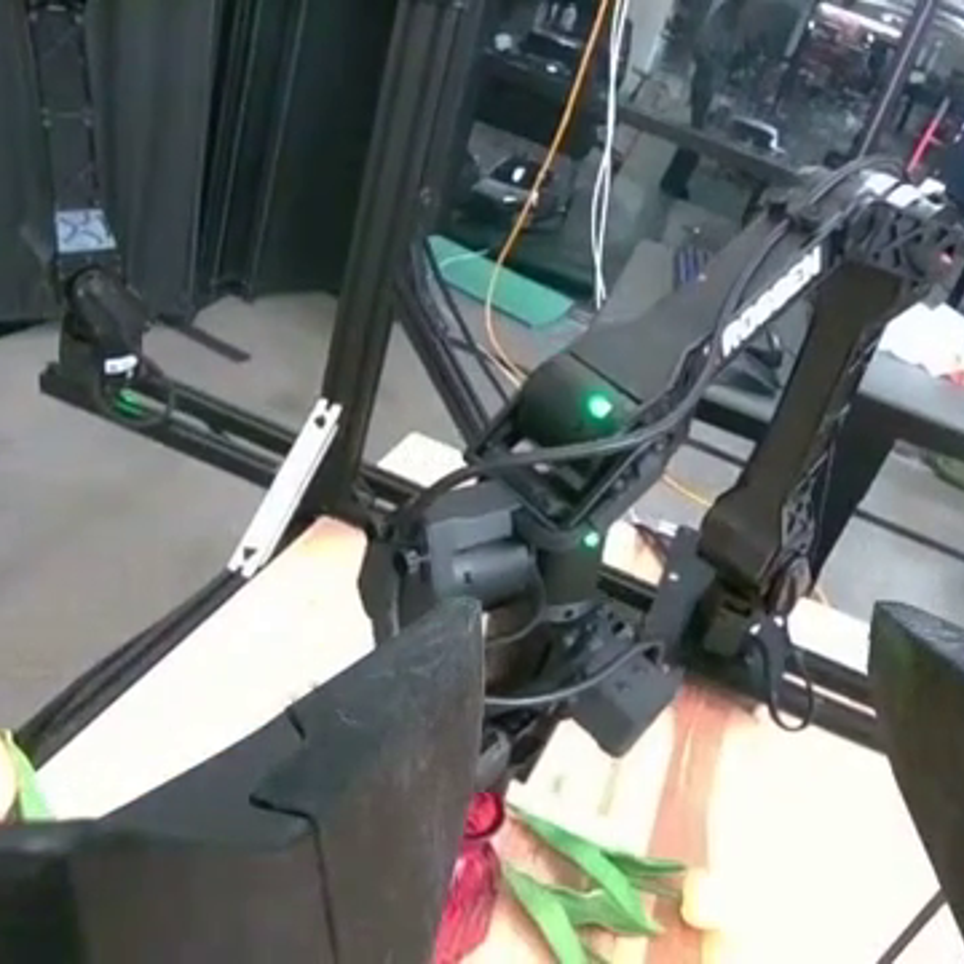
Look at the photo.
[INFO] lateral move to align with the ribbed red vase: 8.2 cm left
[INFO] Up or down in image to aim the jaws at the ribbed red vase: Down
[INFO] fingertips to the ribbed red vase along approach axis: 25.4 cm
